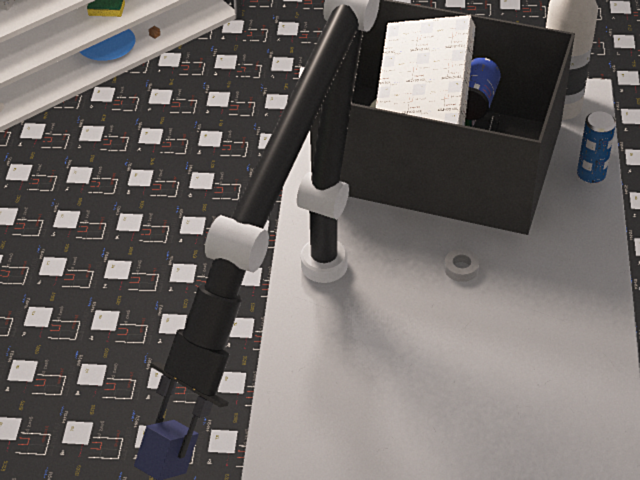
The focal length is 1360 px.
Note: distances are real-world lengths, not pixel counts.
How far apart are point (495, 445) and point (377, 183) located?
55.5 cm

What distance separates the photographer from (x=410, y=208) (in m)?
2.438

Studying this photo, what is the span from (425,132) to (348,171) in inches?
7.38

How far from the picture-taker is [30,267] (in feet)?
11.143

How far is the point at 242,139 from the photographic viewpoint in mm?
3705

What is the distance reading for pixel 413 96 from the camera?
2372 mm

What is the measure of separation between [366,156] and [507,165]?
0.251 meters

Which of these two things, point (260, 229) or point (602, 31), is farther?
point (602, 31)

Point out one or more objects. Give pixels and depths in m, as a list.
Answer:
- block [164,450]: 1.875 m
- book [427,68]: 2.389 m

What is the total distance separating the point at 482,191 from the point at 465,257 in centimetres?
11.8

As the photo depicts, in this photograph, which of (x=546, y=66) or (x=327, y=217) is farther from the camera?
(x=546, y=66)

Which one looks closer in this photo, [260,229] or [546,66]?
[260,229]

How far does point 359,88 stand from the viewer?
8.734 feet

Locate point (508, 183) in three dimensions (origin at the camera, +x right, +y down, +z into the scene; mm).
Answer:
(321, -96, 2319)

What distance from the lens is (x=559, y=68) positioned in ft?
8.159

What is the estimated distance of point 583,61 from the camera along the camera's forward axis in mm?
2503

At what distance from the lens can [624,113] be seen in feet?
12.310

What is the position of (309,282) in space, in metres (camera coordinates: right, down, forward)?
(-0.018, 0.072, 2.326)
